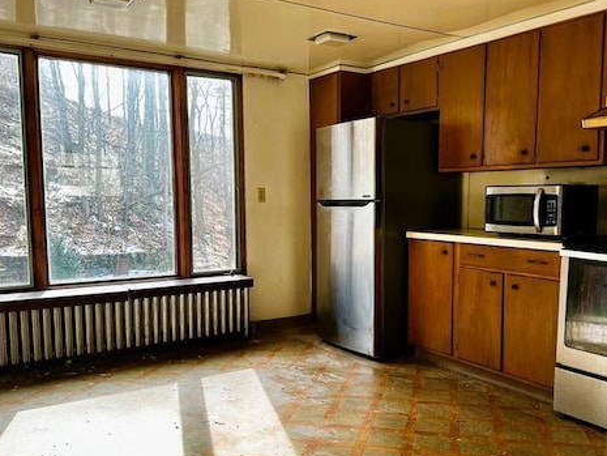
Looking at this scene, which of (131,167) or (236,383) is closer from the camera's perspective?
(236,383)

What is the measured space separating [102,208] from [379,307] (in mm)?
2276

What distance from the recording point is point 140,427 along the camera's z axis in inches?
116

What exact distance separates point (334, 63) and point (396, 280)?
197 centimetres

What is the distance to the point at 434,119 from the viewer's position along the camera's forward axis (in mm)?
4477

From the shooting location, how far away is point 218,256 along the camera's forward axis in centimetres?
492

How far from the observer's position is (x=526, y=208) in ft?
10.9

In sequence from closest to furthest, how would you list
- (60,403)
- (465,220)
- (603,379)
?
1. (603,379)
2. (60,403)
3. (465,220)

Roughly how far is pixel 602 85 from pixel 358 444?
2.38 metres

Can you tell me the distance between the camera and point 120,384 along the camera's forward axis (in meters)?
3.65

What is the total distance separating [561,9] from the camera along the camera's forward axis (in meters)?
3.24

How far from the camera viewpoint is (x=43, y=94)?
4210mm

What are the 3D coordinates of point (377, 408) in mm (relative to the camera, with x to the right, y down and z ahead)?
(434, 1050, 3139)

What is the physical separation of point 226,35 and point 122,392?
2535mm

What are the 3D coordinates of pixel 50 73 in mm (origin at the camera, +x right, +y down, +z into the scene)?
(-1836, -1117, 4234)

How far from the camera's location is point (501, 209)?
3.51 m

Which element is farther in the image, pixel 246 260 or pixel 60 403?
pixel 246 260

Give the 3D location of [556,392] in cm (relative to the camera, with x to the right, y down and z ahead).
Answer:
(141, 91, 293)

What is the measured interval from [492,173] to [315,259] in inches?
72.2

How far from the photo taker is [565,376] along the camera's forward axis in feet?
9.42

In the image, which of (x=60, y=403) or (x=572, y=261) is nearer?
(x=572, y=261)

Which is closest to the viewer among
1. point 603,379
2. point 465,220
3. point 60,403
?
point 603,379

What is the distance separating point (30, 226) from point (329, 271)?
2.24 m
